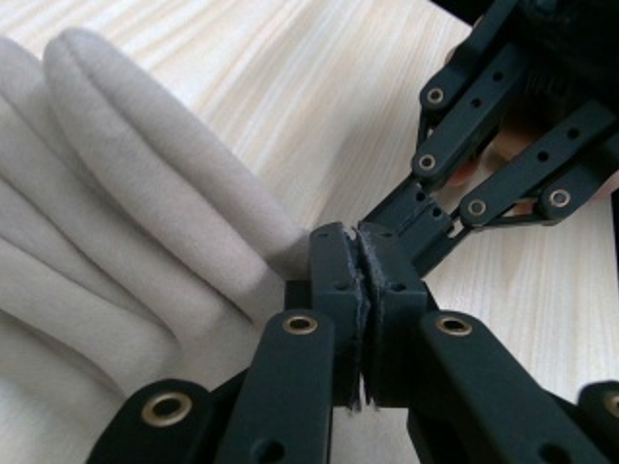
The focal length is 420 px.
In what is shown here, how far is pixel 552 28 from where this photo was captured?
123 millimetres

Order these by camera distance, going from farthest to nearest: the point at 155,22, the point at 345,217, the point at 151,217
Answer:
the point at 155,22 → the point at 345,217 → the point at 151,217

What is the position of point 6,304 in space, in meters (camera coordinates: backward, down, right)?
(-0.097, 0.017, -0.070)

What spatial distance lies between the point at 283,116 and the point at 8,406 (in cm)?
15.0

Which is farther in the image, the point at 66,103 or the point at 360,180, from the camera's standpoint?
the point at 360,180

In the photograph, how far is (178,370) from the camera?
10.8 cm

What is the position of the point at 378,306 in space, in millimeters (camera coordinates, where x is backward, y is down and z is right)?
(-79, 14, 13)

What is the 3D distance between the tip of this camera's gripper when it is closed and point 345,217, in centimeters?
6.9

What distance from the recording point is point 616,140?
114mm

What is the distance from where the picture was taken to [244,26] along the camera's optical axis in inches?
8.78

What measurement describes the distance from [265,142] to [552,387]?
160 millimetres

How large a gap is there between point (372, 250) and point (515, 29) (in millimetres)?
98

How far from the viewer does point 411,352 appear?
0.077 m

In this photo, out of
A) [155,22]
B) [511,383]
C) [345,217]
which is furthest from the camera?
[155,22]

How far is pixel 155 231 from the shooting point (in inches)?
4.25

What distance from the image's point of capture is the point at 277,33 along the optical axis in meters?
0.230

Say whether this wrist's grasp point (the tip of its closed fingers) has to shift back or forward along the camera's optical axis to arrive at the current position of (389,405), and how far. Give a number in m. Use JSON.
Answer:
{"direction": "back", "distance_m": 0.031}

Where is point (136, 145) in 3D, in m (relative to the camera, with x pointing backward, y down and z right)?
(-0.108, -0.022, -0.045)

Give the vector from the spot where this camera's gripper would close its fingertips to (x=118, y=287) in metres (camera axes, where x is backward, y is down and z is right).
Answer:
(-0.003, 0.008, -0.063)

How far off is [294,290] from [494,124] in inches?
3.92

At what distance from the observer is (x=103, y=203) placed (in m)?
0.120

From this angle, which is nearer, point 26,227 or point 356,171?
point 26,227

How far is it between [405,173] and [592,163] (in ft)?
0.316

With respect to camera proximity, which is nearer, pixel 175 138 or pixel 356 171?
pixel 175 138

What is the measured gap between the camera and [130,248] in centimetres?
11.4

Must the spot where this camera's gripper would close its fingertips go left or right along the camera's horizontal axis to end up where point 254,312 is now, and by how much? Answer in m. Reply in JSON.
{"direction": "left", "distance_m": 0.025}
